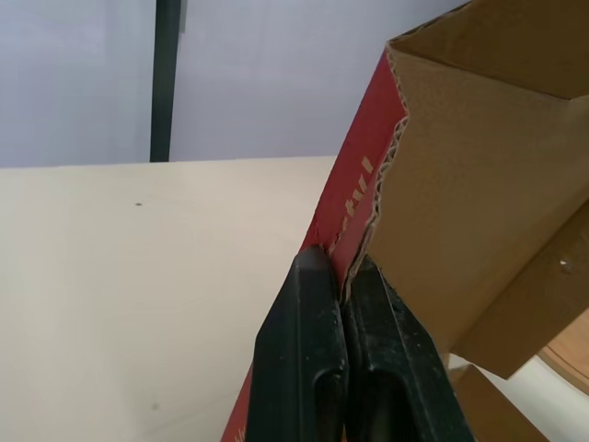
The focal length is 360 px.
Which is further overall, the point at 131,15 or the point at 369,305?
the point at 131,15

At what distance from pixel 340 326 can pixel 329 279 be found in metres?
0.01

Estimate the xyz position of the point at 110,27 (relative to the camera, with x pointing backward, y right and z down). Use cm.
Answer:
(-55.9, -29.1, -30.4)

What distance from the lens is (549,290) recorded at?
0.24 m

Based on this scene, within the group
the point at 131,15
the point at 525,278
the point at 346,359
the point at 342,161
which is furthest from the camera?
the point at 131,15

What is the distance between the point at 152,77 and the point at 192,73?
7.7 cm

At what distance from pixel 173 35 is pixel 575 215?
0.62 meters

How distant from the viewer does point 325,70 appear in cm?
80.4

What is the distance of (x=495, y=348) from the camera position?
0.880 feet

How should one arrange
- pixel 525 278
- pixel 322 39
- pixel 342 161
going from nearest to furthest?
pixel 342 161 < pixel 525 278 < pixel 322 39

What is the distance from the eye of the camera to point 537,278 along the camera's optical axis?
0.25 m

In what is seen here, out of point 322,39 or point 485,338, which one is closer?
point 485,338

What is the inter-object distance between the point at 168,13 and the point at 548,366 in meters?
0.71

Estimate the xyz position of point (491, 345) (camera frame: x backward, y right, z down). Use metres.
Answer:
(-0.269, 0.147, 0.094)

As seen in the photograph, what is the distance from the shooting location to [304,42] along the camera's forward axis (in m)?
0.76

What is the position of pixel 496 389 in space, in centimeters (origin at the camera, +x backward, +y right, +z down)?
(-26.7, 15.0, 12.6)

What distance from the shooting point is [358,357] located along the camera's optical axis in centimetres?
5.9

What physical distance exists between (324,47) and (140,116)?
0.41 m

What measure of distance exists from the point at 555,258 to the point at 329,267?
9.29 inches

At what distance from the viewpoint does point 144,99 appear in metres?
0.64

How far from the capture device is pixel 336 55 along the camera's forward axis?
2.623 feet

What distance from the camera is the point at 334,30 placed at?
77.3 cm

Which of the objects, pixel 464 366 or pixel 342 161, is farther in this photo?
pixel 464 366
